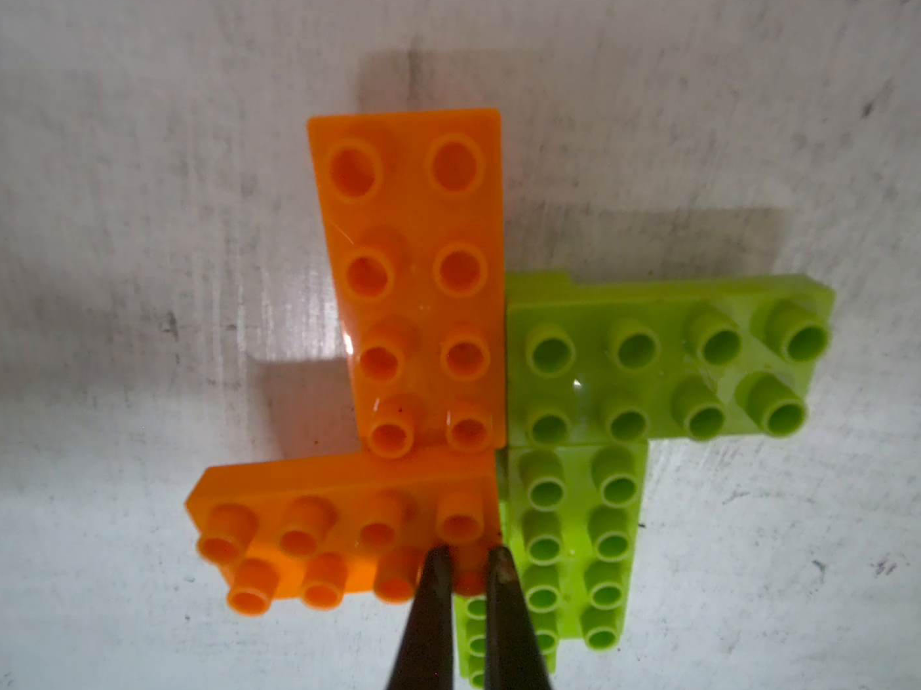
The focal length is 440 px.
[request] Does nudging the orange brick located at (x=409, y=173) toward the left edge of the picture mean closing in on the small green brick located at (x=658, y=359) sideways?
[reply] No
[request] Trading the positions of the orange brick located at (x=409, y=173) and the small green brick located at (x=658, y=359), which of them, the orange brick located at (x=409, y=173) or the small green brick located at (x=658, y=359), moves to the right?
[reply] The orange brick
[request] Reading the image line by line, starting at the top like a page of text, which of the small green brick located at (x=658, y=359) or the orange brick located at (x=409, y=173) comes later?
[reply] The small green brick
